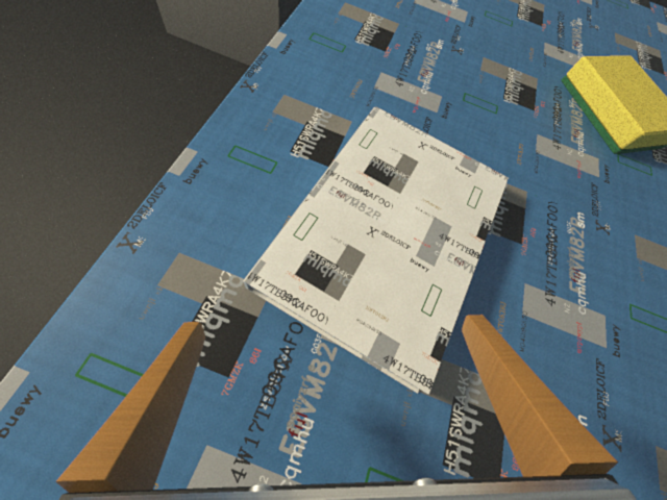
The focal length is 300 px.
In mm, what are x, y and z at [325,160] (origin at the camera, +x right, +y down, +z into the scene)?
(-6, -69, 230)

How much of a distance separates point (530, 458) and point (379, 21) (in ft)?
1.24

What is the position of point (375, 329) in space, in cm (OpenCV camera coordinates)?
(2.4, 4.5, 16.9)

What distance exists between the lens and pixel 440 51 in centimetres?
30.8

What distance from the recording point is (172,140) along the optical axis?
4.007 ft

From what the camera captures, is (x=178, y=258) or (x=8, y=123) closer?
(x=178, y=258)

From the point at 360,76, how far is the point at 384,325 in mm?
228

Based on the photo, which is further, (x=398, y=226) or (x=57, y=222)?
(x=57, y=222)

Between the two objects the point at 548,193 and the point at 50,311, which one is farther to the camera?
the point at 50,311

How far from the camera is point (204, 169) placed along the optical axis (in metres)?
0.21

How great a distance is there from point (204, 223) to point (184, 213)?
1.5 centimetres

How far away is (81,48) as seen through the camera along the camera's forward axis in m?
1.34

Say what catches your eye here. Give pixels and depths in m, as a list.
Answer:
- book (385,248): 0.190 m
- sponge (619,102): 0.274 m

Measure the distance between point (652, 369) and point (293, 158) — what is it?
0.950 ft

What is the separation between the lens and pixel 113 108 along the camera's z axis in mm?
1238

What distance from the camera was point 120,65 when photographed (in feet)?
4.38

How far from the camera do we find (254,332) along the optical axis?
6.81 inches

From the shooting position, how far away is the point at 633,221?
254mm
